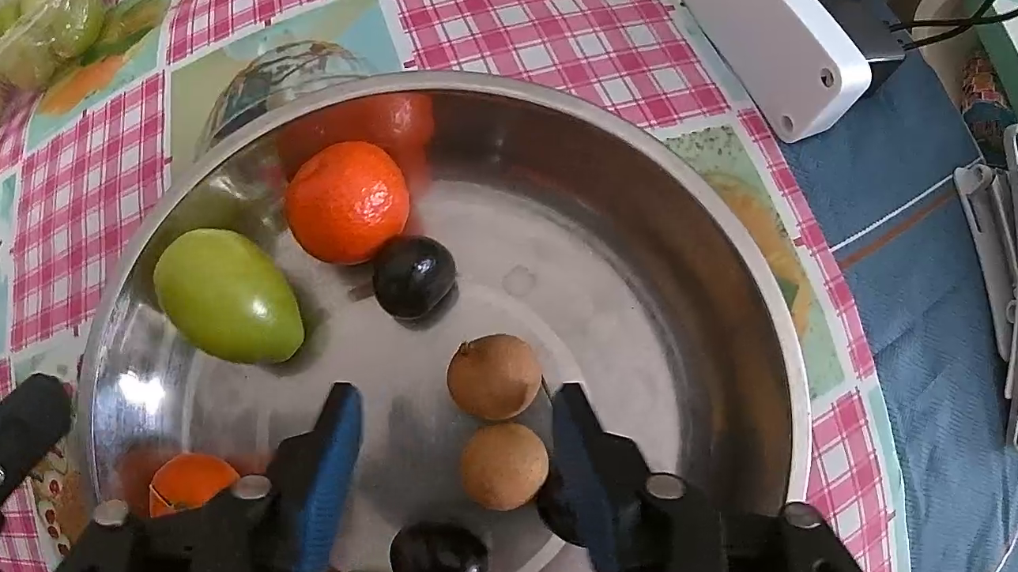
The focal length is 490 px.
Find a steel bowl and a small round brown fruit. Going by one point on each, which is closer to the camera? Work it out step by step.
Steel bowl: at (589, 246), depth ≈ 15.9 cm
Small round brown fruit: at (492, 375), depth ≈ 13.2 cm
Compare the depths: 13.2 < 15.9
Closer to the camera: small round brown fruit
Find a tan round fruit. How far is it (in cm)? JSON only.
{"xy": [505, 457], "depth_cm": 12.6}
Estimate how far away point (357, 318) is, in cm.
16.5
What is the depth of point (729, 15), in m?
0.169
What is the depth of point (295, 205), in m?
0.146
